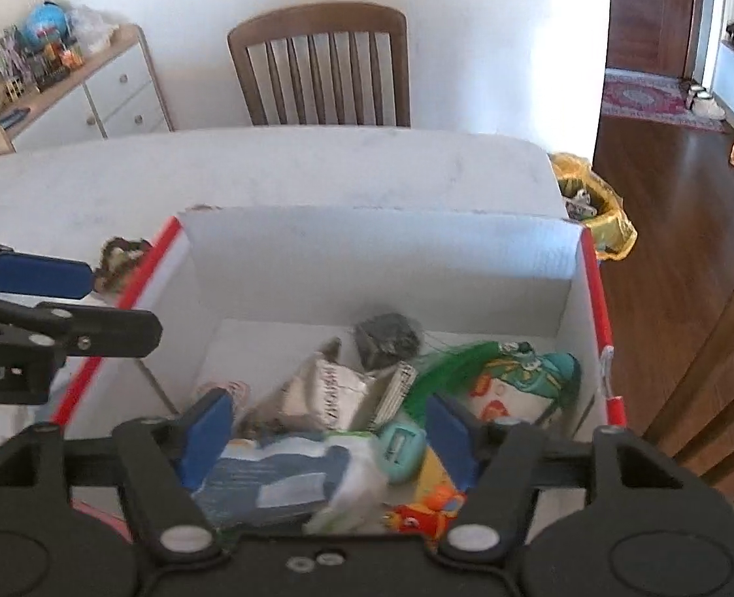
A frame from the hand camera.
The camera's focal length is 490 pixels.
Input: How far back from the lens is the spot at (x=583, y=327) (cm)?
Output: Roughly 26.0 cm.
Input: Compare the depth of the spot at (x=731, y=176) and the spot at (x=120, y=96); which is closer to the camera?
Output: The spot at (x=120, y=96).
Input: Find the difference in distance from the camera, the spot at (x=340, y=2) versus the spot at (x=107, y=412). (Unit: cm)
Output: Roughly 76.4 cm.
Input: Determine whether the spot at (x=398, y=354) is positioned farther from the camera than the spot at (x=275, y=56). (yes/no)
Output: No.
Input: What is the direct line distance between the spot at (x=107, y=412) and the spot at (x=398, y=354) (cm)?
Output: Roughly 18.9 cm.
